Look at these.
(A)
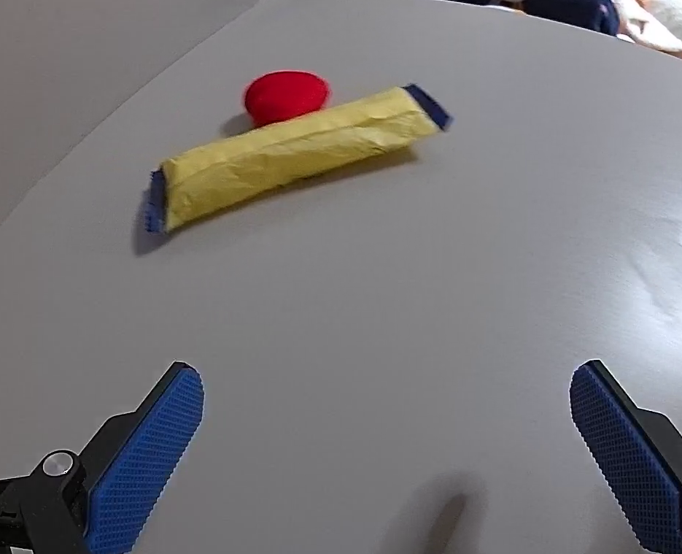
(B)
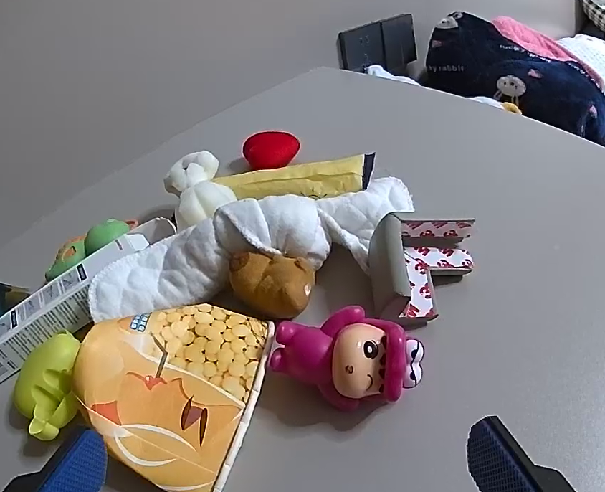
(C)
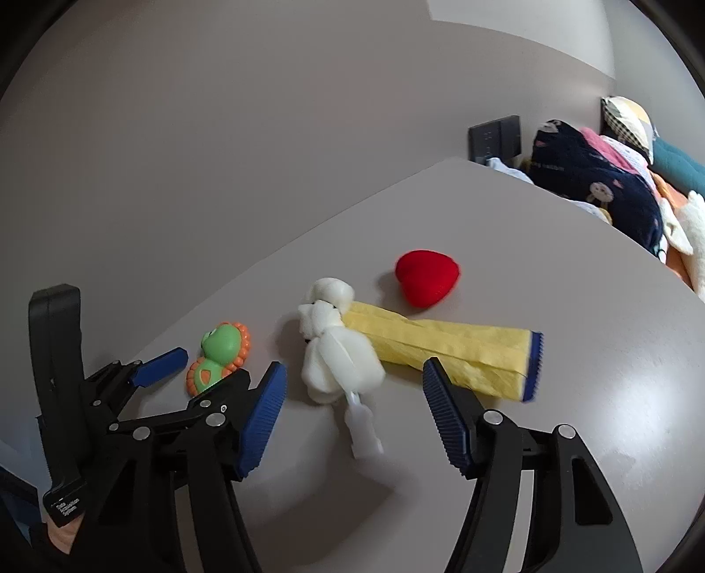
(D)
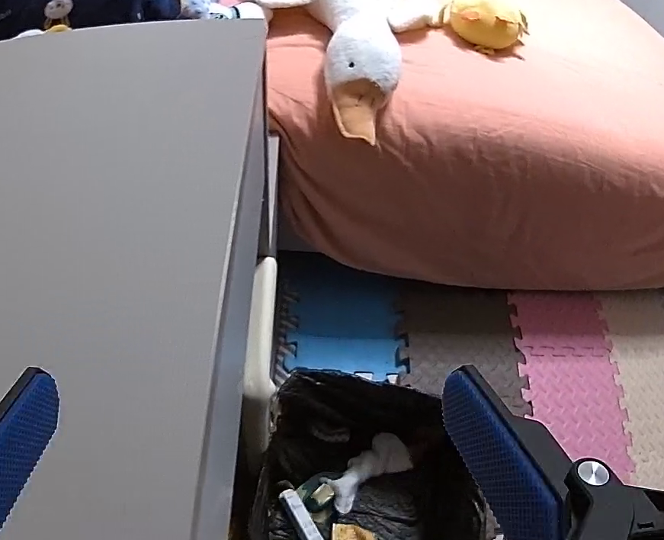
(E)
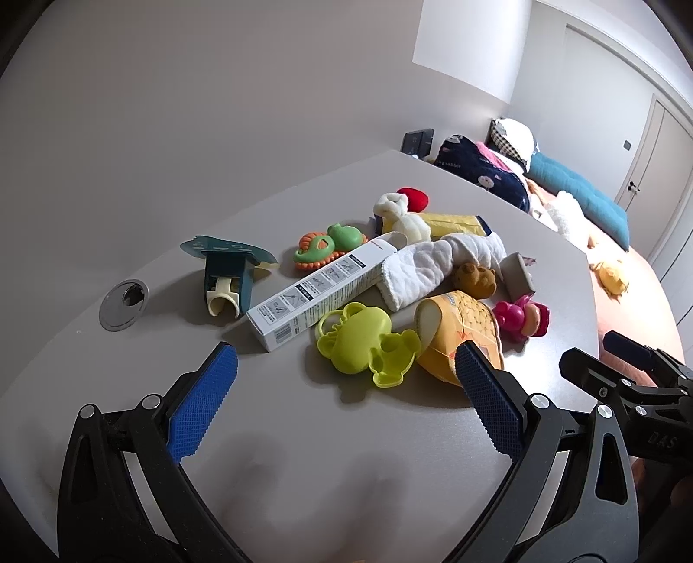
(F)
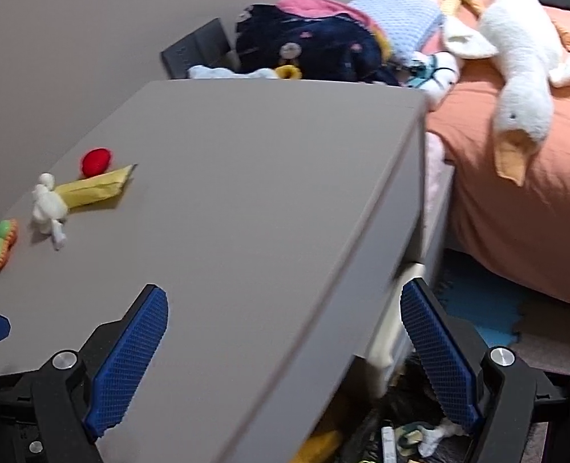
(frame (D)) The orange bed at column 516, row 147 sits 0.823 meters from the camera.
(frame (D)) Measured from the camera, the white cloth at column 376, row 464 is 0.826 meters away.
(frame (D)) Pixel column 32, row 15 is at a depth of 0.461 meters.
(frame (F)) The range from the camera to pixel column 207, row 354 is 0.213 meters.
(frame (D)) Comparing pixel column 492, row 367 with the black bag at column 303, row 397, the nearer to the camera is the black bag at column 303, row 397.
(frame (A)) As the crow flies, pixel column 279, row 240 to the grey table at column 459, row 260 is 0.077 meters.
